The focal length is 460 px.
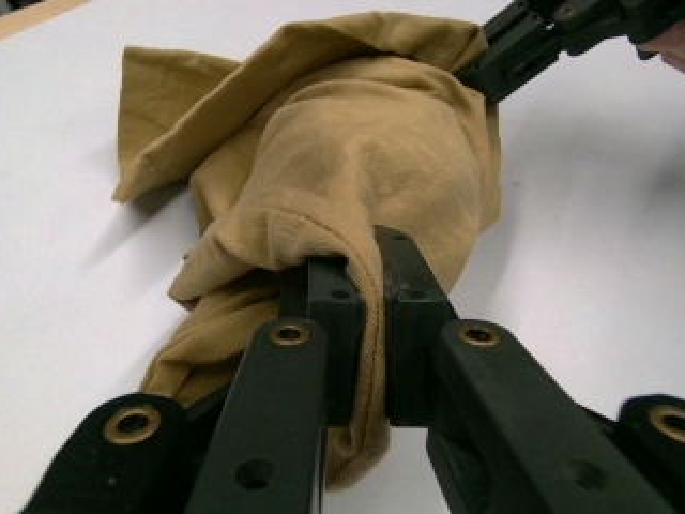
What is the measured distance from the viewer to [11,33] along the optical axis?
0.348 m

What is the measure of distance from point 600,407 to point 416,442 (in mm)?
69

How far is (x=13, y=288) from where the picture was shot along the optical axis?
18.9cm

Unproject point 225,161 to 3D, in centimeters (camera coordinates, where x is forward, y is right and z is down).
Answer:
(20.9, -5.3, -4.3)

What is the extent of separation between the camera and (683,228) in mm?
240

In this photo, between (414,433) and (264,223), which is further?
(414,433)

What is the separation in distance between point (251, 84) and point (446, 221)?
113 mm

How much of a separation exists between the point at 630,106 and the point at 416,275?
12.53 inches

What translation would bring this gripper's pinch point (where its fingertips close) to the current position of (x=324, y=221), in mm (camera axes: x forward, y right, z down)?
(-17, -9, -14)

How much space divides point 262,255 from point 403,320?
0.121 feet

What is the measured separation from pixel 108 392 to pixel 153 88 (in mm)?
148

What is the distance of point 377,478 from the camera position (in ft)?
0.480

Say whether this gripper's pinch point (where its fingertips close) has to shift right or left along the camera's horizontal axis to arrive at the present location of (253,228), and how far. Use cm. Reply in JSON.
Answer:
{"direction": "left", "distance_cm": 2.5}

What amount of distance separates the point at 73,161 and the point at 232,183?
109mm

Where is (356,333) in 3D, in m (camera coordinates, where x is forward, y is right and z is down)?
(0.081, 0.002, 0.013)

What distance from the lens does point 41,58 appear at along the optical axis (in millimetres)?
322

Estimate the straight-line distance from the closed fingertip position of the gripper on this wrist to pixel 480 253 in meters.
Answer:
0.119

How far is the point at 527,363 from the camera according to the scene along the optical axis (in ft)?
0.219

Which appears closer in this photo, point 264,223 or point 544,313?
point 264,223

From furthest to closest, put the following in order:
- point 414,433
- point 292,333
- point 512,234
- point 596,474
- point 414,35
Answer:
point 512,234 > point 414,35 > point 414,433 > point 292,333 > point 596,474

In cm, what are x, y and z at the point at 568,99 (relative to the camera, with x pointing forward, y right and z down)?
(32.4, 15.5, -10.8)

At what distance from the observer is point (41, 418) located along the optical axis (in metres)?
0.154

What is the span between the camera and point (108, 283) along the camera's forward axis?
0.193 metres

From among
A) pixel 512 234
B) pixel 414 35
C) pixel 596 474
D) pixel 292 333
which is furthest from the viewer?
pixel 512 234

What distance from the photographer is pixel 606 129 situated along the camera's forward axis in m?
0.301

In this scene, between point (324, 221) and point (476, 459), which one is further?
point (324, 221)

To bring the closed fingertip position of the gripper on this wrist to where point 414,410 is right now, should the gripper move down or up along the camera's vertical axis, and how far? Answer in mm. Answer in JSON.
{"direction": "down", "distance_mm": 21}
